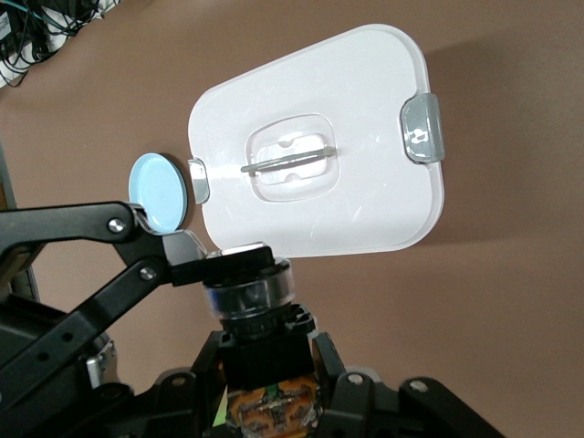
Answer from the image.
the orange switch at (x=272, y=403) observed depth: 5in.
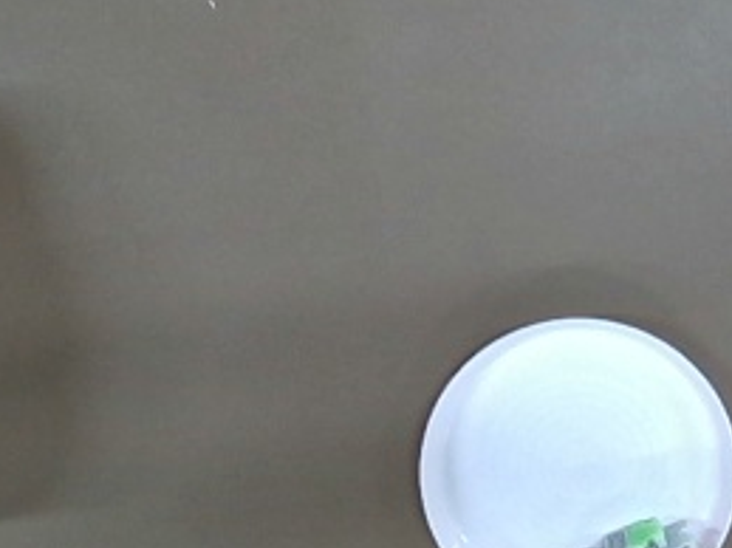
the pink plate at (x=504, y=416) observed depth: 25in.
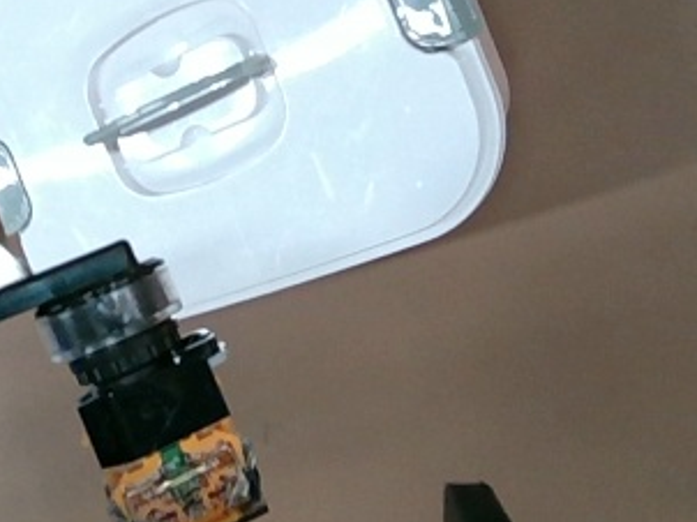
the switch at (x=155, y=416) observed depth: 8in.
